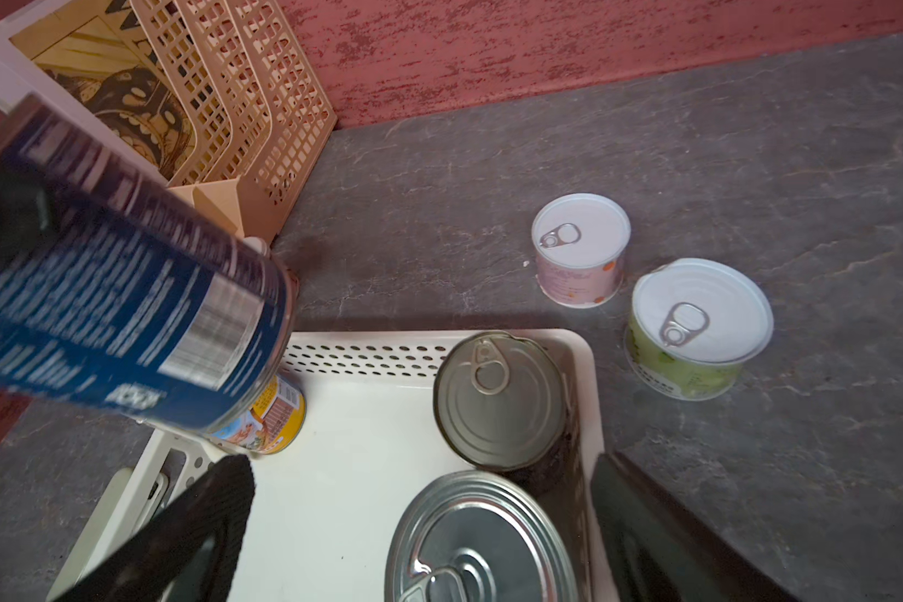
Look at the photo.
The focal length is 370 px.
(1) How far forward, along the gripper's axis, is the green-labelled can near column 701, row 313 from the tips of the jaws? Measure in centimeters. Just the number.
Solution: 14.3
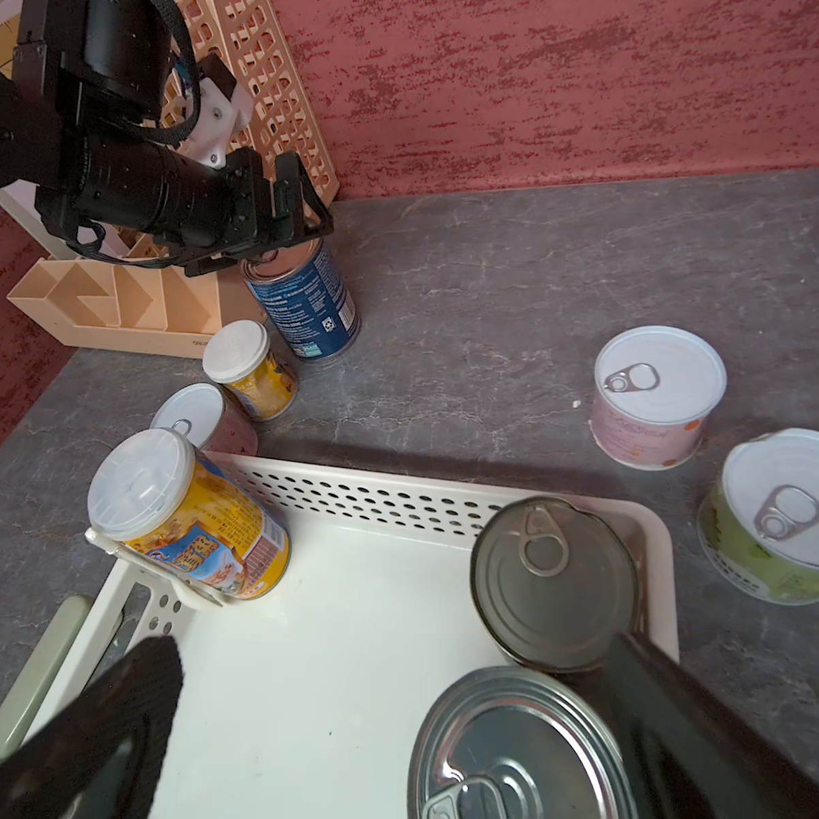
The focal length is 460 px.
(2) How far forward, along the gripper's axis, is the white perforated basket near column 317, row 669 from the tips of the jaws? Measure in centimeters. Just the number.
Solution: 14.7
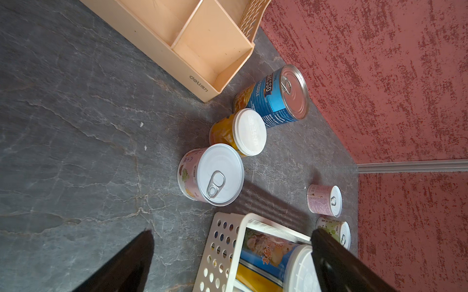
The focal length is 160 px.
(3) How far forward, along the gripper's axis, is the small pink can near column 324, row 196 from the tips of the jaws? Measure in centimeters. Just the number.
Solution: 26.3
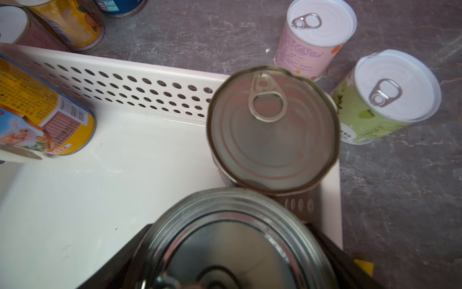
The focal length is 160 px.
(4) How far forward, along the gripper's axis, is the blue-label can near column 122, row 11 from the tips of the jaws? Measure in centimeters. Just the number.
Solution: 26.6
